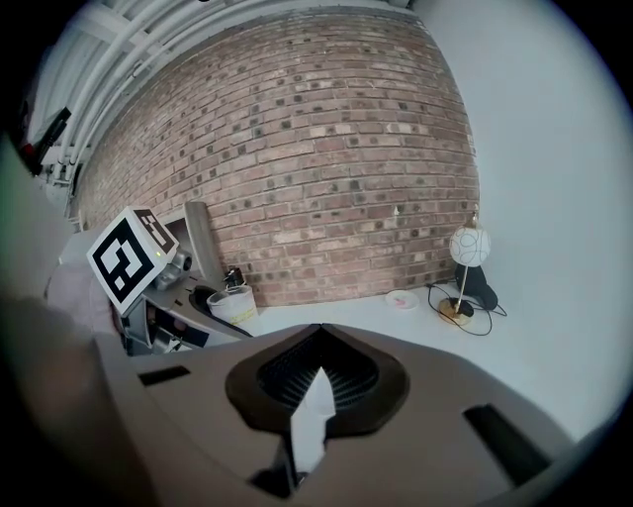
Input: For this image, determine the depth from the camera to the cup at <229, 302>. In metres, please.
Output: That's 0.141 metres.
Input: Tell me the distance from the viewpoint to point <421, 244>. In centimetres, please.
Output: Looks like 61.7 centimetres.
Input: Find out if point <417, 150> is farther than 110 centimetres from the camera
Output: No.
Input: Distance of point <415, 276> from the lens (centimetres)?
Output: 66.6 centimetres, roughly.
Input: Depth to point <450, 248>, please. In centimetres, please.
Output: The camera is 38.5 centimetres from point <450, 248>.
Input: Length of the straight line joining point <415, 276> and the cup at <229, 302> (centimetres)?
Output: Around 77.5 centimetres.
